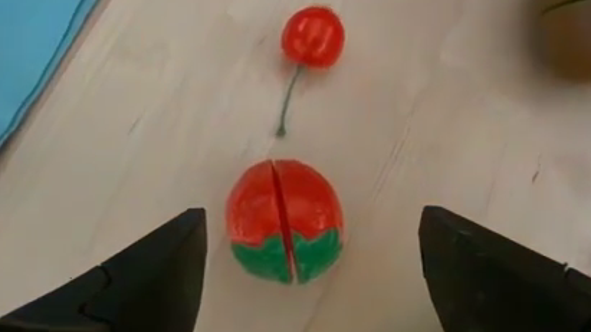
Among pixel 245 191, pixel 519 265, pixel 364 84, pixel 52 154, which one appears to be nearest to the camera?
pixel 519 265

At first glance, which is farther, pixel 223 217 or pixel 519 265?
pixel 223 217

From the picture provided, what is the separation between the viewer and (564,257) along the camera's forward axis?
8.15 inches

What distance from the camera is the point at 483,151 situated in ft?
0.683

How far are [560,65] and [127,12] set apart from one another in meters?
0.184

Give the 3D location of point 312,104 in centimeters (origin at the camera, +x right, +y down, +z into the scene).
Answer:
(0.7, -2.7, 20.1)

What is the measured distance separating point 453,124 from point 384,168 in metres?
0.037

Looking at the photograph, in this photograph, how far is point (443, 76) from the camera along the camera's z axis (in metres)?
0.210

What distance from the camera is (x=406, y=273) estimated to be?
7.77 inches

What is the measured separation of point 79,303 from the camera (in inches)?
2.45

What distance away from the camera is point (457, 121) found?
0.683 feet

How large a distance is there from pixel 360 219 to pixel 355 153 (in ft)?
0.091

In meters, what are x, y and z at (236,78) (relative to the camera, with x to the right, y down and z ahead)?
(-0.026, -0.038, 0.198)

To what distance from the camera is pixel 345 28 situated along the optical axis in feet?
0.678

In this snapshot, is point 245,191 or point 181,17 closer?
point 245,191

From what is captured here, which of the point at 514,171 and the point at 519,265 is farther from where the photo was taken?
the point at 514,171

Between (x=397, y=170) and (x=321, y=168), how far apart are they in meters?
0.033

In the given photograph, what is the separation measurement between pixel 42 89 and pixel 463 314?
17.9 centimetres

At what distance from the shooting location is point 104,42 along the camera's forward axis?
192mm

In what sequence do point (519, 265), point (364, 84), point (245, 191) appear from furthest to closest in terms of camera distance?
point (364, 84), point (245, 191), point (519, 265)

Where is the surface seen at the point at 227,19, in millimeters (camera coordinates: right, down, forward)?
(-30, -64, 200)

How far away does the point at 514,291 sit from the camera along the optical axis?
2.85 inches

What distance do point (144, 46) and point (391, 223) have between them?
12.9 cm
